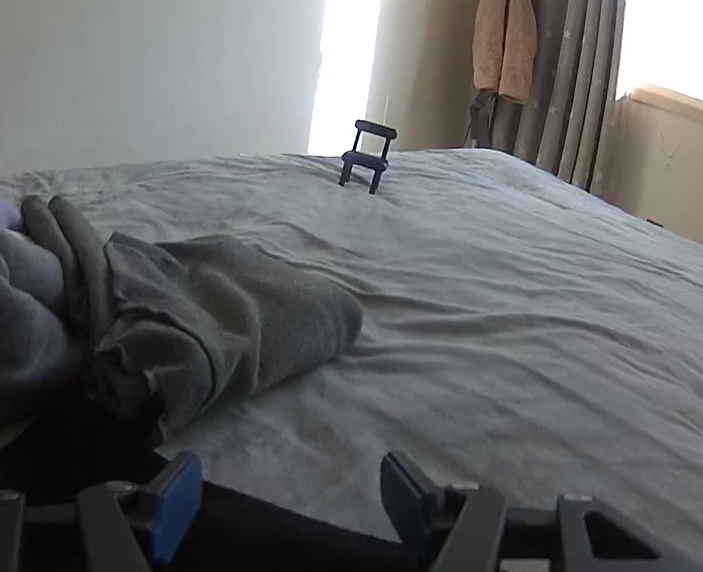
depth reading for pixel (x=360, y=445) - 25.5cm.
Euclidean distance pixel (x=667, y=181) to pixel (x=479, y=459) - 233.4cm.
depth at pixel (x=592, y=208) - 118.0cm.
Distance (pixel (x=262, y=212), pixel (x=379, y=398)) - 36.1cm.
farther from camera (pixel (x=479, y=459) vs pixel (x=667, y=181)) - Pixel (x=667, y=181).
range to pixel (x=379, y=398) - 29.8cm.
more remote of pixel (x=262, y=212) and pixel (x=281, y=382) - Pixel (x=262, y=212).
